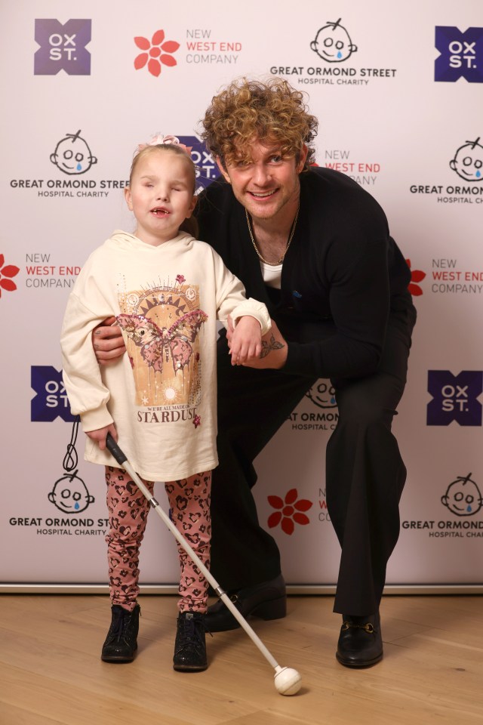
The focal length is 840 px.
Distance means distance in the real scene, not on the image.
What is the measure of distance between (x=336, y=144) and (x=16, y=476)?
1430mm

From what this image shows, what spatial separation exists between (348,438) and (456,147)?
1105 mm

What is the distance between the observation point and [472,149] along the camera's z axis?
2.61m

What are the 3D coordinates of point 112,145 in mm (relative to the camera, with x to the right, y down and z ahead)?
(-396, -663, 2578)

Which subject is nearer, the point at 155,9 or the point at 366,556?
the point at 366,556

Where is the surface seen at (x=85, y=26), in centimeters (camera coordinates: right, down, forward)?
(-47, -102, 256)

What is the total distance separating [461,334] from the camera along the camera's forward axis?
2.65m

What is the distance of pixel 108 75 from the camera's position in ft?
8.41

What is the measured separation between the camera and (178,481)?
202 cm

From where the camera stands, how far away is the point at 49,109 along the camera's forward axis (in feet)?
8.46

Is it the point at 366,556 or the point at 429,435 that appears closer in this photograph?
the point at 366,556

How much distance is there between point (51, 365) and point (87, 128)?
74 cm

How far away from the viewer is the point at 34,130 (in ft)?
8.46

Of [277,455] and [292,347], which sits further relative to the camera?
[277,455]

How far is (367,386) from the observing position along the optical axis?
2.10 metres

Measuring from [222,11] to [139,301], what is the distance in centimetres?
111

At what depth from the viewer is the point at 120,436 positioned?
1982 mm

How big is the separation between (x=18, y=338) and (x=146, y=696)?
4.09 feet

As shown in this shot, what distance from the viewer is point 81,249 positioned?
2.60 meters

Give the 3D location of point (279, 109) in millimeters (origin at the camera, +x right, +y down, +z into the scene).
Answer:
(90, -598, 1993)

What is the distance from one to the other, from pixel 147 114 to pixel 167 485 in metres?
1.19
